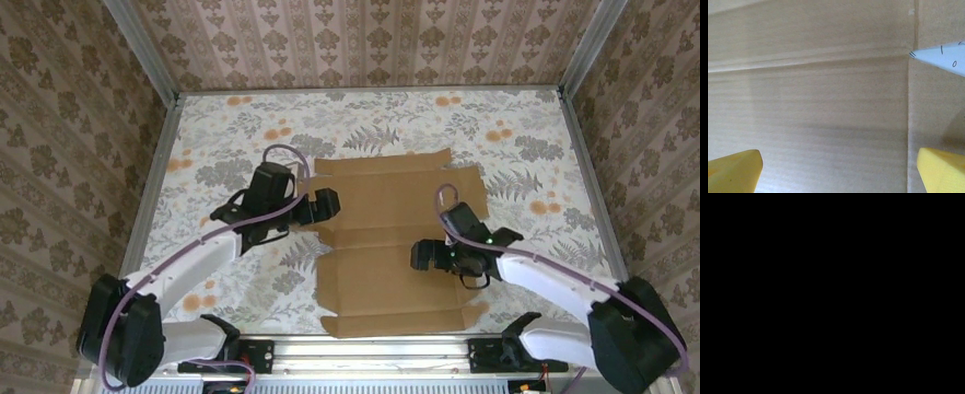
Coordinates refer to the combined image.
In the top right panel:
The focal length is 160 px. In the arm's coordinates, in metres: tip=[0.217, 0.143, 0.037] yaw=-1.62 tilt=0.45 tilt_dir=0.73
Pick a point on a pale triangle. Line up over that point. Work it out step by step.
Pale triangle: at (945, 60)
Spot straight below the gripper: (850, 139)
Error right in the picture ≈ 0.058 m
Error up in the picture ≈ 0.055 m
Picture right, in the arm's axes = (cos(yaw), sin(yaw)) = (cos(-1.62), sin(-1.62)) = (-0.049, -0.999)
Picture up, in the arm's axes = (-sin(yaw), cos(yaw)) = (0.999, -0.049)
Move = error right · picture right + error up · picture up = 0.058 · (-0.049, -0.999) + 0.055 · (0.999, -0.049) = (0.052, -0.061) m
Goal = tip + move = (0.217, 0.143) + (0.052, -0.061) = (0.269, 0.082) m
Length of the move = √(0.052² + (-0.061)²) = 0.080 m
Lined up before moving (within 0.02 m)? 0.080 ≥ 0.02, so no
